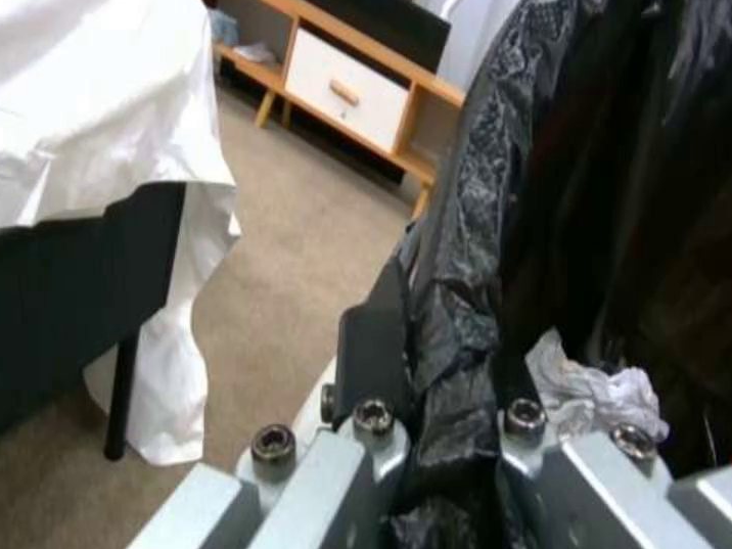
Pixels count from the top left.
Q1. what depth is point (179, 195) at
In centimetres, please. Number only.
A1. 61.0

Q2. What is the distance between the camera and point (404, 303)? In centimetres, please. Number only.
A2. 12.4

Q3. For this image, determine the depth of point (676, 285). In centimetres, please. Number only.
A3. 21.0

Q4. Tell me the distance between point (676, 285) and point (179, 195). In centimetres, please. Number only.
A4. 54.3

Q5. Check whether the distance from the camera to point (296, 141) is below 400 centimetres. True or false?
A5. true

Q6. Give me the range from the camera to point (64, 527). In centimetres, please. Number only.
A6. 62.6

